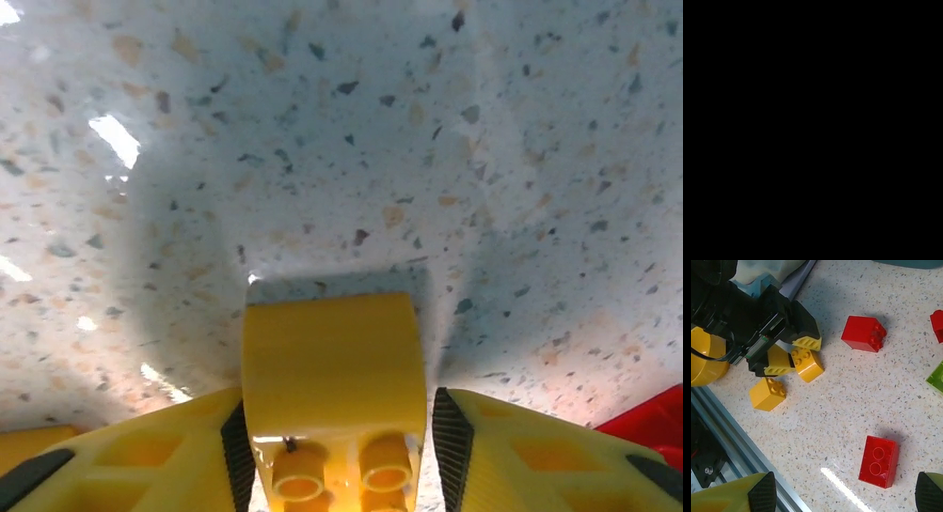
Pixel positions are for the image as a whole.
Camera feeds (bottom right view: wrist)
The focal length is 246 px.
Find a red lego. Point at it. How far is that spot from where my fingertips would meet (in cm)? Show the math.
Where the fingertips would meet: pixel (845, 484), depth ~ 9.3 cm
Red lego: pixel (878, 461), depth ~ 25.2 cm
Forward = object depth - fingertip depth = 25.2 - 9.3 = 15.9 cm
Right of the fingertips ~ 3.7 cm
Down from the fingertips ~ 3.5 cm
Total distance = sqrt(forward**2 + right**2 + down**2) = sqrt(15.9**2 + 3.7**2 + 3.5**2) = 16.7 cm
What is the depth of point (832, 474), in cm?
30.0
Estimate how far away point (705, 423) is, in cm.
46.1
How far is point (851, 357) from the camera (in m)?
0.324
